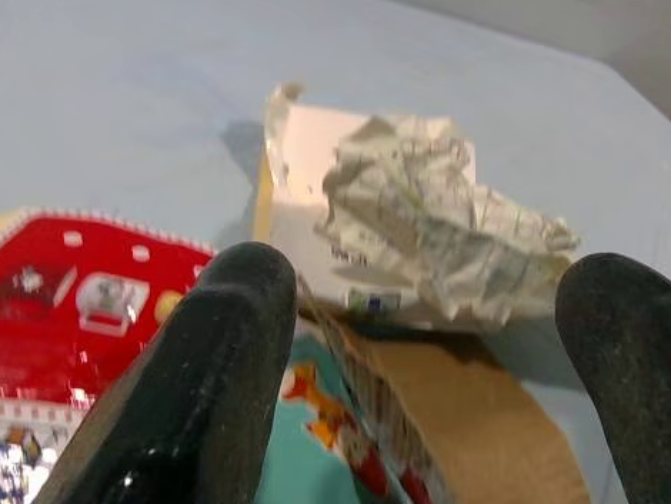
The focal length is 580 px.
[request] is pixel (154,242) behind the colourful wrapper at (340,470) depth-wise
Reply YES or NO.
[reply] YES
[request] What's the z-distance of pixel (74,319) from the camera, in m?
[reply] Roughly 0.166 meters
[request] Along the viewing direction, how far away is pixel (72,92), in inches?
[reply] Roughly 12.1 inches
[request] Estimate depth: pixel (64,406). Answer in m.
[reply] Roughly 0.148 meters
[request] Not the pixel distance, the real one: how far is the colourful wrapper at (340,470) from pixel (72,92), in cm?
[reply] Roughly 25.1 centimeters
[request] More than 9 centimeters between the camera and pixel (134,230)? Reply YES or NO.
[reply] YES
